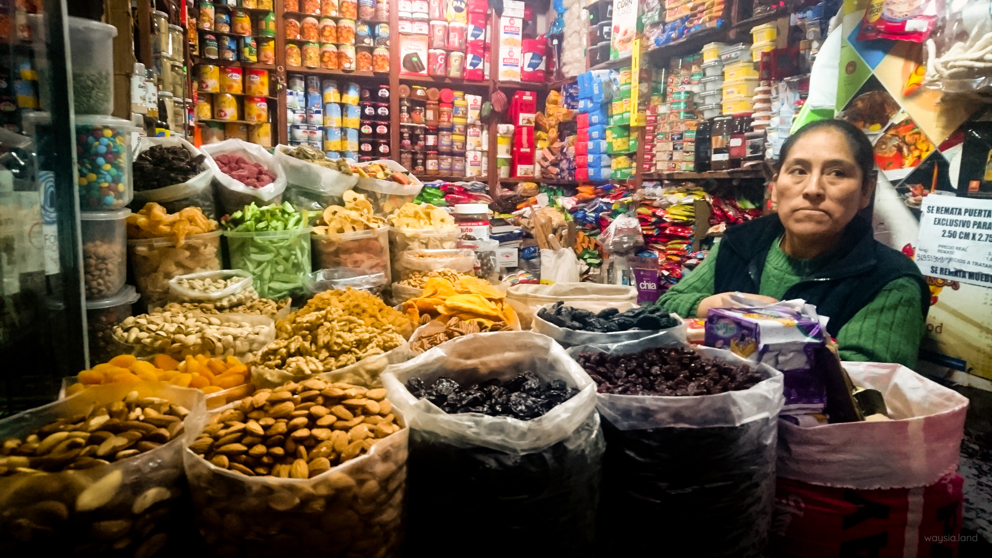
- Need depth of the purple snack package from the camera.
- The purple snack package sits about 1.014m away.
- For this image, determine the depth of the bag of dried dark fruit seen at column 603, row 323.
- Estimated at 1.184m.
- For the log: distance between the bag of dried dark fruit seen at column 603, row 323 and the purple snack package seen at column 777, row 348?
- Around 0.289m, point to point.
